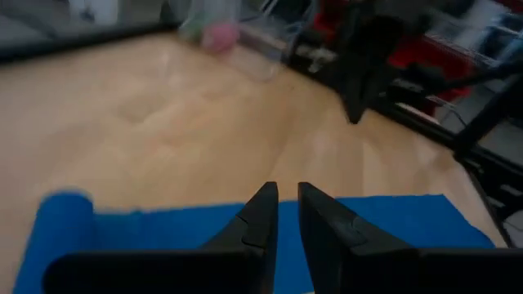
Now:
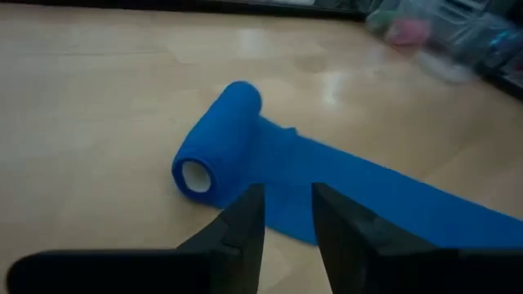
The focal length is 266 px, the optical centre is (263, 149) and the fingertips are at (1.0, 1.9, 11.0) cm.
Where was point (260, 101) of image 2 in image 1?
[90, 203]
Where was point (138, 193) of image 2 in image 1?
out of view
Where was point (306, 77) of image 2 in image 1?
[134, 131]
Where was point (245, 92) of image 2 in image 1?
[69, 201]
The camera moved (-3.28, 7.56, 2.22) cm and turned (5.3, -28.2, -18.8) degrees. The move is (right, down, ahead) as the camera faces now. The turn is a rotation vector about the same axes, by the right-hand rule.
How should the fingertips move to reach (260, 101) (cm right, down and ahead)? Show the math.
In image 1: (90, 203)
Lens distortion: small
Corrected for the turn = (90, 203) rotated by (-5.3, 28.2, 18.8) degrees = (227, 187)
Disparity in y = 187 - 101 = 86 px
Pixels from centre = 187 - 149 = 38 px
Depth = (focal length × move down - pixels from centre × move ahead) / disparity = (266 × 7.56 - 38 × 2.22) / 86 = (2010.96 - 84.36) / 86 = 1926.6 / 86 = 22.4 cm
Right of the camera = (x - centre x) × depth / focal length = (260 - 263) × 22.4 / 266 = -0.3 cm
Down from the camera = (y - centre y) × depth / focal length = (101 - 149) × 22.4 / 266 = -4.0 cm
Offset = (right, down, depth) - fingertips = (-0.3, -4.0, 22.4) - (1.0, 1.9, 11.0) = (-1.3, -5.9, 11.4) cm
Between the fingers? no
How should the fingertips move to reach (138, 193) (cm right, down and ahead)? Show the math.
In image 1: out of view, so can't triangulate
Depth ≈ 15.6 cm
Right of the camera = (x - centre x) × depth / focal length = (138 - 263) × 15.6 / 266 = -7.3 cm
Down from the camera = (y - centre y) × depth / focal length = (193 - 149) × 15.6 / 266 = 2.6 cm
Offset = (right, down, depth) - fingertips = (-7.3, 2.6, 15.6) - (1.0, 1.9, 11.0) = (-8.3, 0.7, 4.6) cm
Between the fingers? no
